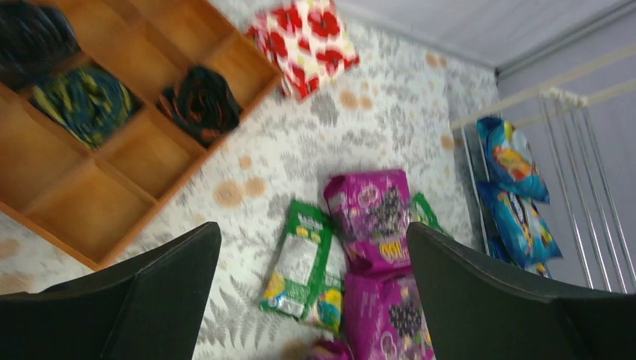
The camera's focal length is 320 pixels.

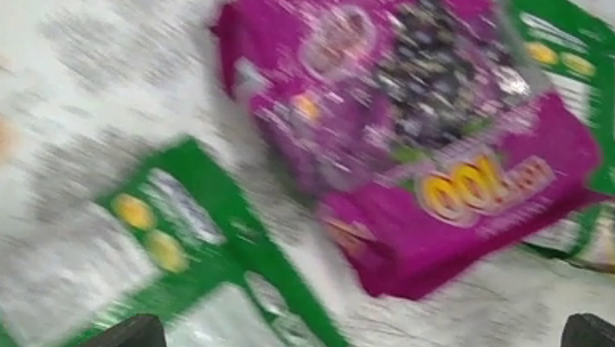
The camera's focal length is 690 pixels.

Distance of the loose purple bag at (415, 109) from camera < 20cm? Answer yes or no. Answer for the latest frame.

No.

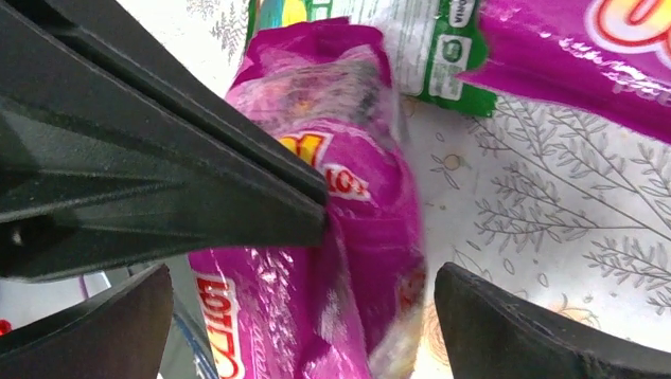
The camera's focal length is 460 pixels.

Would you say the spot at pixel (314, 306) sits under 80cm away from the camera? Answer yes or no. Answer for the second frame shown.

Yes.

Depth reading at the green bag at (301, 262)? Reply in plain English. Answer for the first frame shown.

I'd say 44.5cm.

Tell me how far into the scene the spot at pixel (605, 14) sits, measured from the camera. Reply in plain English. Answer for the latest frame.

Roughly 13.7cm from the viewpoint.

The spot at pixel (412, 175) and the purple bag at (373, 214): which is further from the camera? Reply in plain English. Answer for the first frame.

Probably the spot at pixel (412, 175).

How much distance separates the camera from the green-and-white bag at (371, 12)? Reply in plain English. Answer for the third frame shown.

23.5cm from the camera.

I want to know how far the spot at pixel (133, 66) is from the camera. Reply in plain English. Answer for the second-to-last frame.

I'd estimate 36.2cm.

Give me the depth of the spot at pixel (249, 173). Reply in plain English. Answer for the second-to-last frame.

Depth: 35.6cm.

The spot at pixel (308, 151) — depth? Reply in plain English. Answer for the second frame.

About 31.0cm from the camera.

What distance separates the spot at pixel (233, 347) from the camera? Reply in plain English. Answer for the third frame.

13.6cm, roughly.

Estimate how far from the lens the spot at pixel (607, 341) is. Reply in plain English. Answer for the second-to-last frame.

11.7cm from the camera.

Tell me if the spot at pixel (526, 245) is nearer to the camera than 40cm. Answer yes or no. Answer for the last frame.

Yes.

